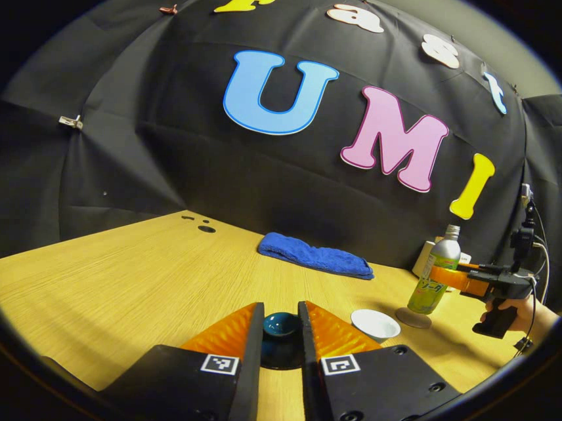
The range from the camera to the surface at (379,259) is 744 millimetres.
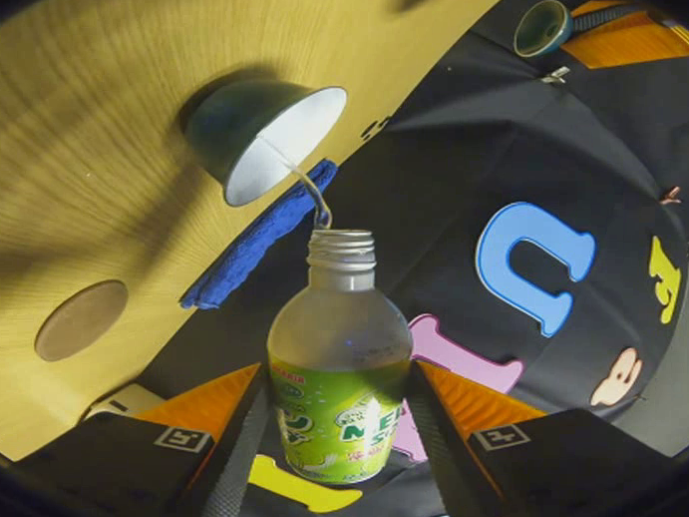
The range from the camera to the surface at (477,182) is 562 millimetres.
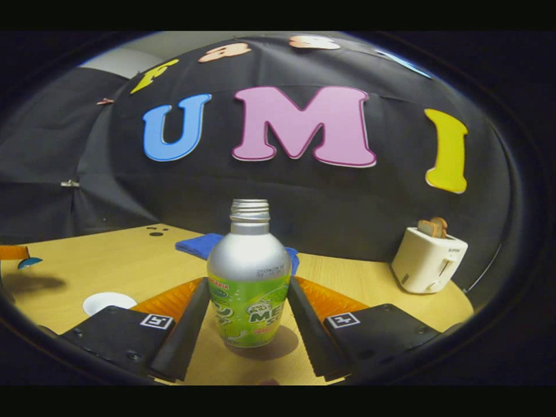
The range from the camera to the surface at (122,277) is 205 millimetres.
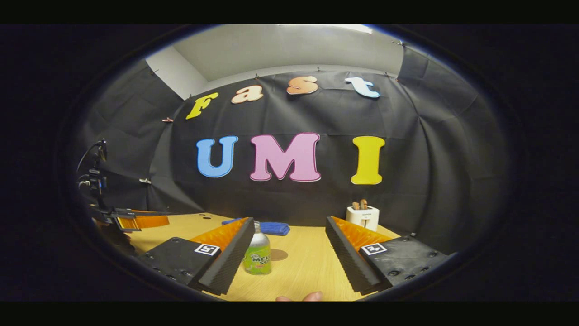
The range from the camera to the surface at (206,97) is 651 millimetres.
